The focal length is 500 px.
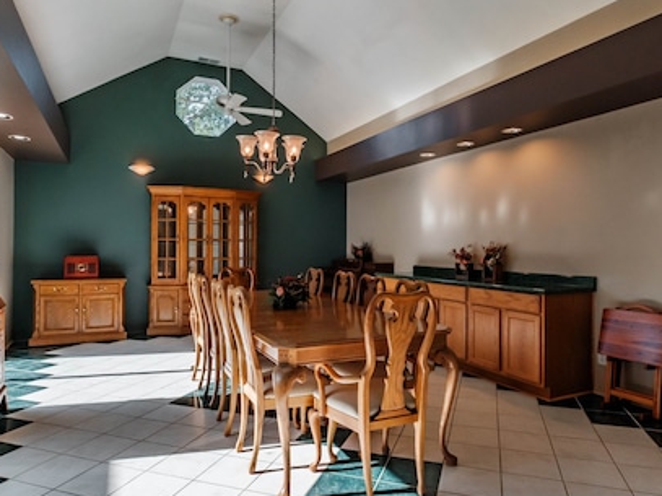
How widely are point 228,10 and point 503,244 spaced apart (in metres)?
4.02

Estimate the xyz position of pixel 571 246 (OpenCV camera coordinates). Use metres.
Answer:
(2.18, -0.02, 4.43)

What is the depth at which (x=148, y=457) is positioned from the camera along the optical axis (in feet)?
9.93

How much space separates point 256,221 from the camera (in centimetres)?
753

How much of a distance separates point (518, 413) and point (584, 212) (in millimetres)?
1848

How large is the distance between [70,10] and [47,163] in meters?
3.20

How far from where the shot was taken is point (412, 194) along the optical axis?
21.9 feet

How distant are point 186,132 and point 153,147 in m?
0.52

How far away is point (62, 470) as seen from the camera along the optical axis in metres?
2.86

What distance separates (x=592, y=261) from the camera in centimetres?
425

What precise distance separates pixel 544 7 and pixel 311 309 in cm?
291

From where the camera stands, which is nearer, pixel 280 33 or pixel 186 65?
pixel 280 33

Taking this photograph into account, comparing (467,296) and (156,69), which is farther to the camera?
(156,69)

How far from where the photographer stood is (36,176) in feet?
22.1

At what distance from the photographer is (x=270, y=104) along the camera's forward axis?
7.98 m

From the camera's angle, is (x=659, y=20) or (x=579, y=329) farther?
(x=579, y=329)

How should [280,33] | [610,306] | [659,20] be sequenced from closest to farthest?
[659,20] < [610,306] < [280,33]

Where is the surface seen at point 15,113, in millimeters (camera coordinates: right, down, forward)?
(-2739, -1177, 4334)

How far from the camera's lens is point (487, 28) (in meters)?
4.19

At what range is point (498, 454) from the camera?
120 inches

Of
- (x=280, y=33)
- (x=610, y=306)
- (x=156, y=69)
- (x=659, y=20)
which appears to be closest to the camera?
(x=659, y=20)

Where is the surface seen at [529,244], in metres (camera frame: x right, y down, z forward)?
(1.96, -0.04, 4.84)

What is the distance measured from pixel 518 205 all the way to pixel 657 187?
1.37 m
